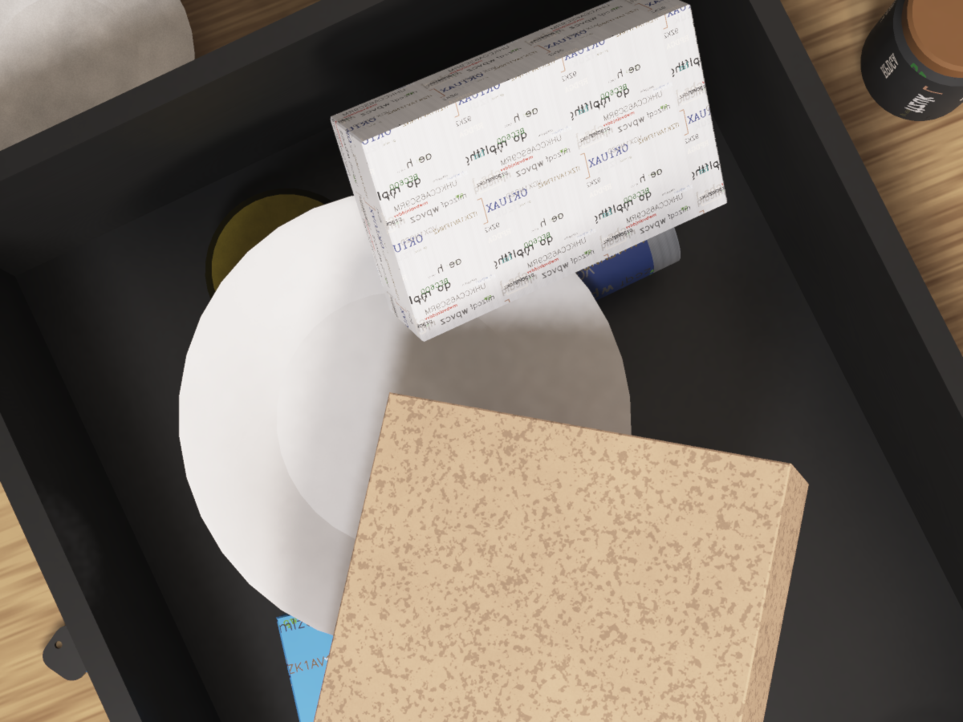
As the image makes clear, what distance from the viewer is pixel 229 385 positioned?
0.799 m

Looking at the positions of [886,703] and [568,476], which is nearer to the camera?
[568,476]

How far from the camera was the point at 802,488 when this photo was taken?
0.739m

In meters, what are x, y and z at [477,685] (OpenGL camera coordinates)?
(-0.002, -0.135, -0.717)

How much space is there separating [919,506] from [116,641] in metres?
0.413

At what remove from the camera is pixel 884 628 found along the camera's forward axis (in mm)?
907

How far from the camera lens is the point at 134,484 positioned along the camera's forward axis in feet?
2.998

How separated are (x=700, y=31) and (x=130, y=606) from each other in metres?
0.401

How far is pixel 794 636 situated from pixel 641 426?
136 mm

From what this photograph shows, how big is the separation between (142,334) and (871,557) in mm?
404

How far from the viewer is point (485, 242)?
0.774 metres

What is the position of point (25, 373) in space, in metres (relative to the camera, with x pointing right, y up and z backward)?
(-0.221, -0.006, -0.836)

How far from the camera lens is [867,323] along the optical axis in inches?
32.59

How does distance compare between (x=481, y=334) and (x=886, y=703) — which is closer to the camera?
(x=481, y=334)

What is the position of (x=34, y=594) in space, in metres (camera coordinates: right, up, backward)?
(-0.236, -0.123, -0.911)

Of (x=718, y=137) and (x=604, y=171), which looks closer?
(x=604, y=171)

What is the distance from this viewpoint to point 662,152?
2.610 feet

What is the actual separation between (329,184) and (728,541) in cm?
33.8

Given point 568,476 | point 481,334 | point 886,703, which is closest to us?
point 568,476

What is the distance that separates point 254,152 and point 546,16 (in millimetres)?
172

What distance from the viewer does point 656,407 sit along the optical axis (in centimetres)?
91.8

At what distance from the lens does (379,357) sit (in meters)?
0.826

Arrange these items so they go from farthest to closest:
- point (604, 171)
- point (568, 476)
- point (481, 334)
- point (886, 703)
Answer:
point (886, 703)
point (481, 334)
point (604, 171)
point (568, 476)
